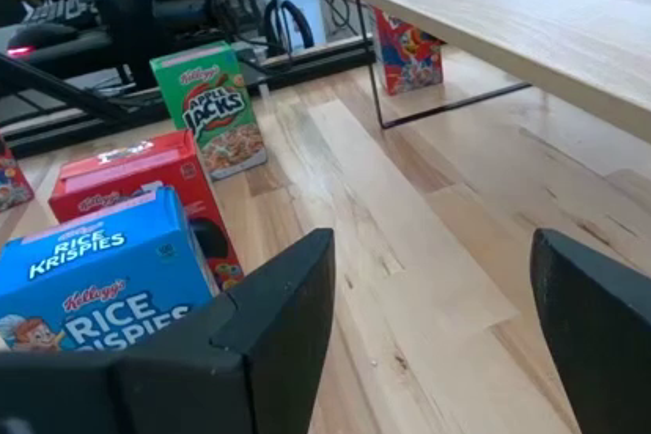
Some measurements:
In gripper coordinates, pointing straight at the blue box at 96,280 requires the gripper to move down.
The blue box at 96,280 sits 0.162 metres from the gripper's fingertips.
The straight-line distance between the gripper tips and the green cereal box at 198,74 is 0.413 metres.
